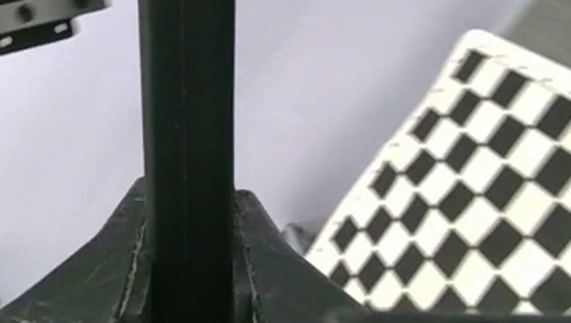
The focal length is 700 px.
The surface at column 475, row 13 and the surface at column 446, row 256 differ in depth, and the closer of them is the surface at column 446, row 256.
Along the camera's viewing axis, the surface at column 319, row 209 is 0.894 m out.
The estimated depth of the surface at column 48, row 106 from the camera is 0.739 m.
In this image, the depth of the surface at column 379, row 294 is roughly 0.697 m.
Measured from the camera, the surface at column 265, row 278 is 0.092 m away.
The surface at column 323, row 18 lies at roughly 0.759 m from the camera.
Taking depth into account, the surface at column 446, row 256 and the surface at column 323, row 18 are 0.285 m apart.
